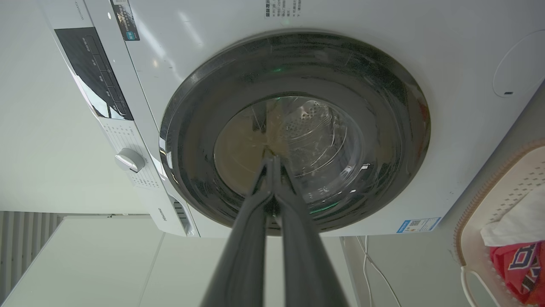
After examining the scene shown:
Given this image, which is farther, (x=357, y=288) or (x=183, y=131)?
(x=357, y=288)

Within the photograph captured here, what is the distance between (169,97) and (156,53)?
0.07m

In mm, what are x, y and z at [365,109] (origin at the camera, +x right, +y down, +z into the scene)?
(157, -66, 348)

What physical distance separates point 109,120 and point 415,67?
0.54 meters

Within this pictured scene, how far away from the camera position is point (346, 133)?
1.444 feet

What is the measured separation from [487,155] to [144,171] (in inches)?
30.61

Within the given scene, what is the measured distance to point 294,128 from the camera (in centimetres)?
45.0

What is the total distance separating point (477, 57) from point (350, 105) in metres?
0.22

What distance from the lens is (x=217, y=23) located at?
0.29 metres

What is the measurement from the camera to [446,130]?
1.353 feet

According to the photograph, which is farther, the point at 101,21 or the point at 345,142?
the point at 345,142

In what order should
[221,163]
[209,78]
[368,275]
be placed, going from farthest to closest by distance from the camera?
[368,275]
[221,163]
[209,78]

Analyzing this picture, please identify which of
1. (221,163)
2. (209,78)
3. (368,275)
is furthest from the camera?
(368,275)

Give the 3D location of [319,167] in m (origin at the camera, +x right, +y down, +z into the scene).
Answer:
(0.121, 0.042, 0.517)

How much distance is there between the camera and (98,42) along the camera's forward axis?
0.31 meters

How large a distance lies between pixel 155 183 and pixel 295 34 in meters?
0.44

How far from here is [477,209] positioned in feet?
1.26

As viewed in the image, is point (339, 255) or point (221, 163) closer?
point (221, 163)

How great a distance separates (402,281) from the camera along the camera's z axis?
876 mm

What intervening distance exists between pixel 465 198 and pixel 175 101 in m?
0.73

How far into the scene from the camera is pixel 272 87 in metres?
0.32

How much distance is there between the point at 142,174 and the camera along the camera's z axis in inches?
18.78

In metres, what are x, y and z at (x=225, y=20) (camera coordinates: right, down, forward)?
(-0.061, -0.176, 0.287)
